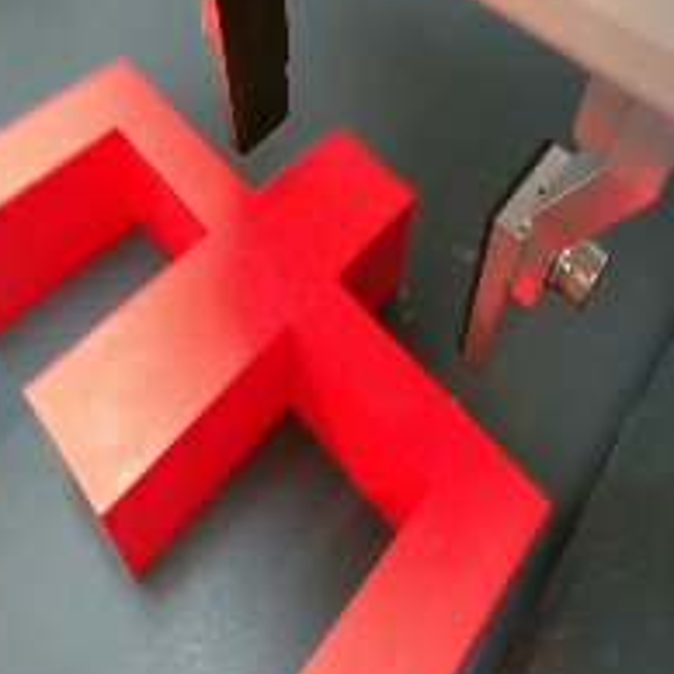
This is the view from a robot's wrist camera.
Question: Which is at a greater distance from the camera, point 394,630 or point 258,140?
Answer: point 258,140

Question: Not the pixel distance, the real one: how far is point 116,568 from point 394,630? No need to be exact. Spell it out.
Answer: seven centimetres

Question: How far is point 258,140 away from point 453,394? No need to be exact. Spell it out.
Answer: eight centimetres

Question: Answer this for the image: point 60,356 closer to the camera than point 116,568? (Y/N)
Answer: N

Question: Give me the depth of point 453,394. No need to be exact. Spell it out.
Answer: sixteen centimetres

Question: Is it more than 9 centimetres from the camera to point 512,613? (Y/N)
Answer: Y

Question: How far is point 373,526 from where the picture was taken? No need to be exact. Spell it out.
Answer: fourteen centimetres

